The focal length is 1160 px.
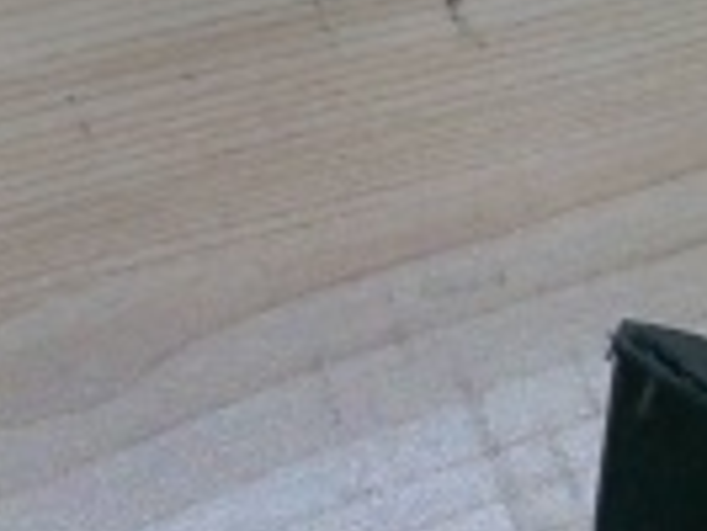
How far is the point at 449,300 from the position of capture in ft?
0.57

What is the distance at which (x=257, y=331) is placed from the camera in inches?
6.64

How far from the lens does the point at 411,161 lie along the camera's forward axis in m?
0.18

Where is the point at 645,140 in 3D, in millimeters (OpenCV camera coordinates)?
(43, -19, 188)

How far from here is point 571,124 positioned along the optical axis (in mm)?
188

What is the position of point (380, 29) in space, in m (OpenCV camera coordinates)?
(0.003, -0.038, 0.194)

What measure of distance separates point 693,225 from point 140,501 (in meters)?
0.09

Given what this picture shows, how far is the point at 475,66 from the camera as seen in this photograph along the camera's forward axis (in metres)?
0.19

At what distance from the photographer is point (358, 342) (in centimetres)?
16.9

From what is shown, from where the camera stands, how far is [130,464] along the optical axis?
0.519 ft

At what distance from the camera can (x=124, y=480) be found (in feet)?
0.52

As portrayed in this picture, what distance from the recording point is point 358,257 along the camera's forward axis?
0.575 feet

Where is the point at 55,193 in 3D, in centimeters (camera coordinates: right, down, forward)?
(-4.7, -1.1, 17.6)
